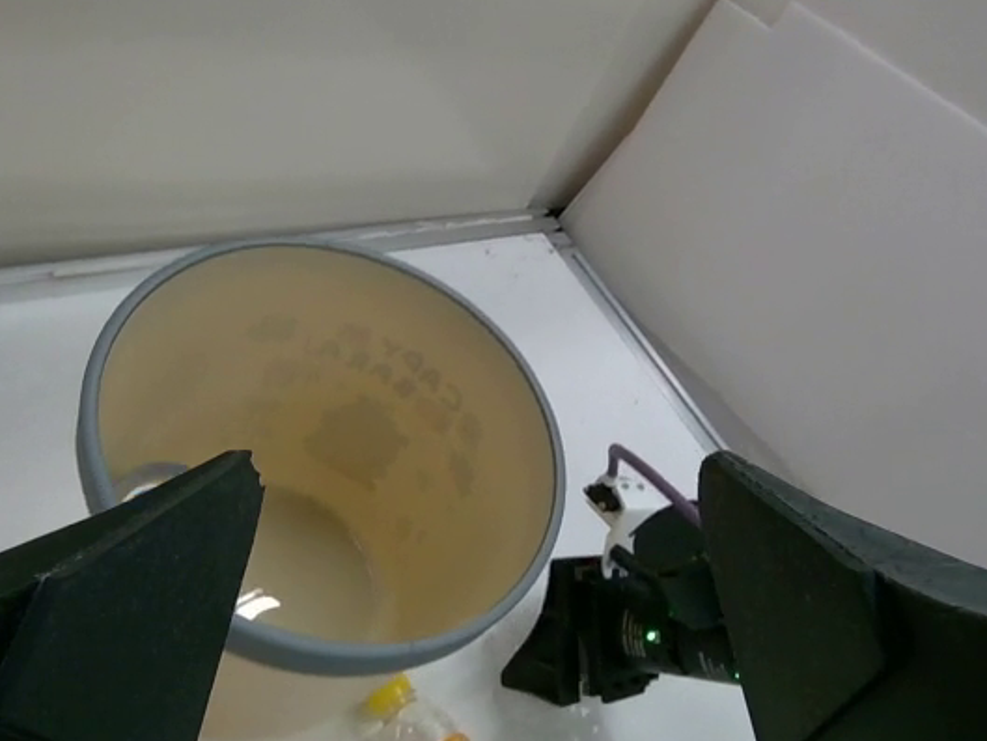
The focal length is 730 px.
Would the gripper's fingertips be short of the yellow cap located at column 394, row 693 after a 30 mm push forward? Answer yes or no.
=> yes
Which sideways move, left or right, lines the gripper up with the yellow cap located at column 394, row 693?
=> left
